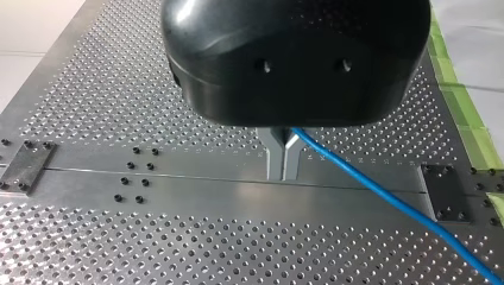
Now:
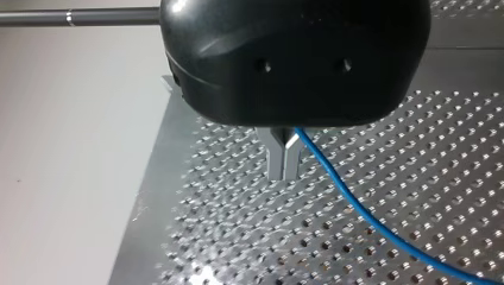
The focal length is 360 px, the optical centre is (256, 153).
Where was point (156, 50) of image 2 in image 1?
out of view
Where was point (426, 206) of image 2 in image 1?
out of view
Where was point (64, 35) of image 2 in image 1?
out of view
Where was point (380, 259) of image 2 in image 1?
out of view
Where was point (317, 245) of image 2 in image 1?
out of view
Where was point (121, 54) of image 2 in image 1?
out of view
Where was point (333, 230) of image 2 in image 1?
out of view
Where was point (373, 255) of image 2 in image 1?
out of view
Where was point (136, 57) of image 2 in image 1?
out of view
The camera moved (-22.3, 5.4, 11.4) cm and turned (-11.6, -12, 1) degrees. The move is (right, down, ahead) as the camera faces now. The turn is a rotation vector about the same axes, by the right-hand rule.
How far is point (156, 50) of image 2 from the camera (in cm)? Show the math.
Same point in image 1: out of view, so can't triangulate
Depth ~ 56.9 cm
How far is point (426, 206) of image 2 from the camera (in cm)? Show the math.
Same point in image 1: out of view, so can't triangulate
Depth ~ 34.9 cm
